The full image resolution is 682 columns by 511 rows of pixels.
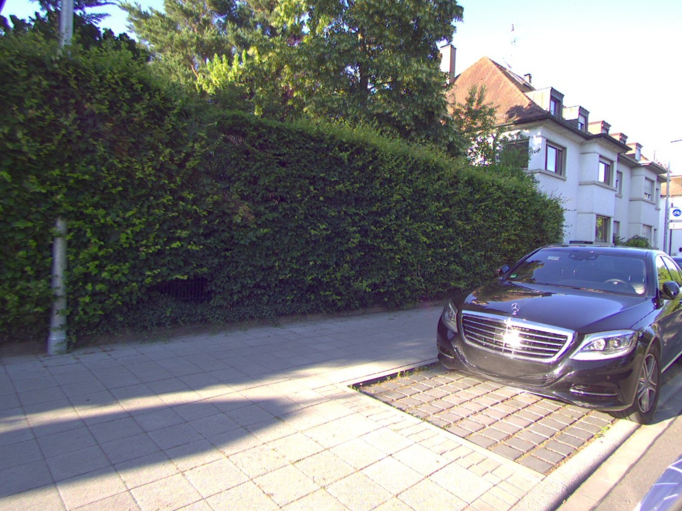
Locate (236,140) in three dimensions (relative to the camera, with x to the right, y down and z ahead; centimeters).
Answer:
(-140, -148, 587)

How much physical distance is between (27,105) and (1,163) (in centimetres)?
60

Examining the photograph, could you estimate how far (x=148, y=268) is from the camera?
5.20 meters

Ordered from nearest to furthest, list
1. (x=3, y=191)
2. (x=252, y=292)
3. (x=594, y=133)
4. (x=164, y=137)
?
(x=3, y=191)
(x=164, y=137)
(x=252, y=292)
(x=594, y=133)

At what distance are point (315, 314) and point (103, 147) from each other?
392 cm

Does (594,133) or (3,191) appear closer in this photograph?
(3,191)

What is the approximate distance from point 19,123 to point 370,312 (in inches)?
226

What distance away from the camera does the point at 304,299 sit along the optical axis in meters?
7.00

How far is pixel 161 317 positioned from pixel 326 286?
8.79ft

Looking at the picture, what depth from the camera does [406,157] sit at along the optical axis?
312 inches

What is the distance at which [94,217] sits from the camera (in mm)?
4756

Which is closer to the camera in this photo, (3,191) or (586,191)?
(3,191)

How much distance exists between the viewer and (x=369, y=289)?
7858mm

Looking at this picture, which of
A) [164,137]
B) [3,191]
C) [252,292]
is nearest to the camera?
[3,191]

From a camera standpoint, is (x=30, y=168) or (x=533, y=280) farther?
(x=533, y=280)

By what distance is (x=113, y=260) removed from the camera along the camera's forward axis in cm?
496

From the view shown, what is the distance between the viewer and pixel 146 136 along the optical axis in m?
4.95

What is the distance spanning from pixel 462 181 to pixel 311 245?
415 centimetres

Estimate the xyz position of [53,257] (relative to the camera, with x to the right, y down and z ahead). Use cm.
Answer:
(-304, 2, 458)

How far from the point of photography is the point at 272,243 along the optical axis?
20.9 ft

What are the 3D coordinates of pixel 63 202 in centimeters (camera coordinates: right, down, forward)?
(-278, -51, 434)

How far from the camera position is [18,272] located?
4.35m

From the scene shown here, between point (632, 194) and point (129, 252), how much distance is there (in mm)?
32724
